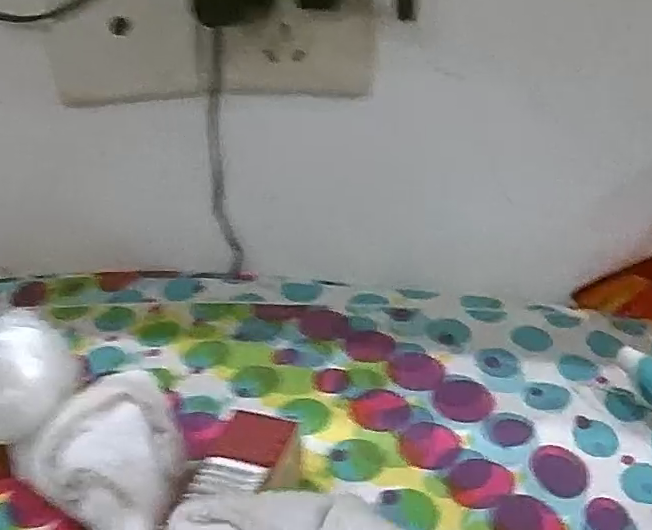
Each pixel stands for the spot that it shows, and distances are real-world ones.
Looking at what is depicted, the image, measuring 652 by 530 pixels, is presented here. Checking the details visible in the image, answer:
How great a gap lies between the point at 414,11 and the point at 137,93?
15.1cm

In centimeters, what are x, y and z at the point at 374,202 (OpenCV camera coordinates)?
(2.7, -3.6, 34.7)

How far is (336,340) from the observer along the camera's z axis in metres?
0.317

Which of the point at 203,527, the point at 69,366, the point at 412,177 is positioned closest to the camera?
the point at 203,527

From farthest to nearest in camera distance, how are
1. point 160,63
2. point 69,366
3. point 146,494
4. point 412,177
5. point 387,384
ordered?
point 412,177, point 160,63, point 387,384, point 69,366, point 146,494

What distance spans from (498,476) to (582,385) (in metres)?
0.085

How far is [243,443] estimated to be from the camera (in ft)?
0.691

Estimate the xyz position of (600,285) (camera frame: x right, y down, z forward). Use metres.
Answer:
(0.164, 0.005, 0.347)

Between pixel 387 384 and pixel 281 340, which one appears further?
pixel 281 340

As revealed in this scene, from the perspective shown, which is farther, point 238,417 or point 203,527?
point 238,417

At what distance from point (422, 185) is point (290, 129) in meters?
0.078

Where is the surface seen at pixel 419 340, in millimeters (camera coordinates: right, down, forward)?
(49, 39, 318)

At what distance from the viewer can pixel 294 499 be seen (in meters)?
0.109

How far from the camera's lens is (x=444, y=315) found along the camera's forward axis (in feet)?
1.112

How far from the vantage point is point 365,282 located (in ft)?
1.217

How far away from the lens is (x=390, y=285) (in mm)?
370

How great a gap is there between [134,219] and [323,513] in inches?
11.56

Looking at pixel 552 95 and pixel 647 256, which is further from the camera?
pixel 647 256

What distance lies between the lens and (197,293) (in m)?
0.354

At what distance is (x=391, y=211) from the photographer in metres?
0.349

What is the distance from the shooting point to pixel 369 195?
345mm

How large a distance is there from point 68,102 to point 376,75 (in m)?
0.171

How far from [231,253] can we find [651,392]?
0.246 meters
